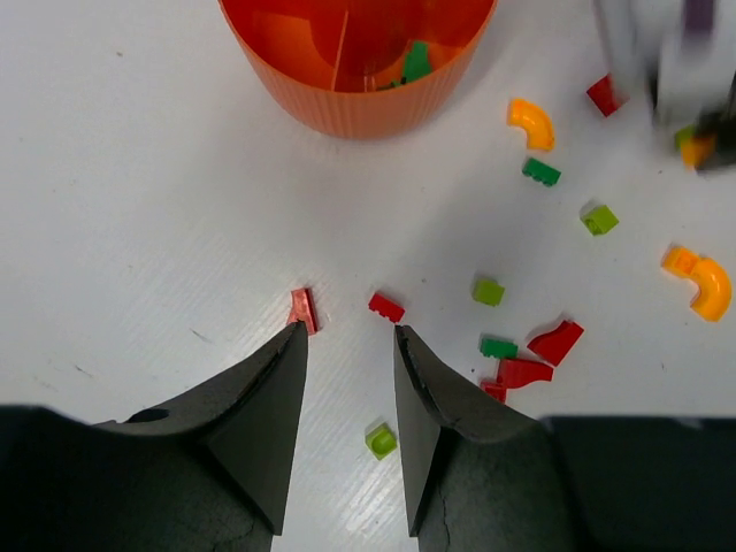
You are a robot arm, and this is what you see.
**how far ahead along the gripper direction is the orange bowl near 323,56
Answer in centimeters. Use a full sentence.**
The approach depth from the fingertips to the orange bowl near 323,56 is about 21 centimeters.

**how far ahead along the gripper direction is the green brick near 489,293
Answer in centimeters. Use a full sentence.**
The approach depth from the fingertips to the green brick near 489,293 is about 10 centimeters.

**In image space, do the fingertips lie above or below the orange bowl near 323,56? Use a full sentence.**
In the photo, the fingertips are below the orange bowl near 323,56.

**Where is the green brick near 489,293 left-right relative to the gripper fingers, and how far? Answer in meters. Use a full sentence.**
The lateral offset of the green brick near 489,293 from the gripper fingertips is 0.09 meters to the right.

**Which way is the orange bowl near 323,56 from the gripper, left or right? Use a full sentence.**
To grasp the orange bowl near 323,56, the jaws have to slide left.

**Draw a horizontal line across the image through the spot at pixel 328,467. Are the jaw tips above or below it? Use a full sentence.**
In the image, the jaw tips are above the spot at pixel 328,467.

